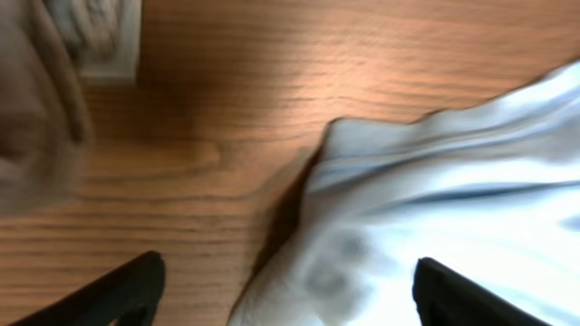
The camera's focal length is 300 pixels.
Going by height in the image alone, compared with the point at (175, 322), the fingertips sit higher.
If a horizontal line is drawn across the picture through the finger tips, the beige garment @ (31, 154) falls above it.
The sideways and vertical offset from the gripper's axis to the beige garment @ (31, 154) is 4.2 inches to the left and 0.9 inches up.
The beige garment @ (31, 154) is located 4.6 inches from the end effector's fingertips.
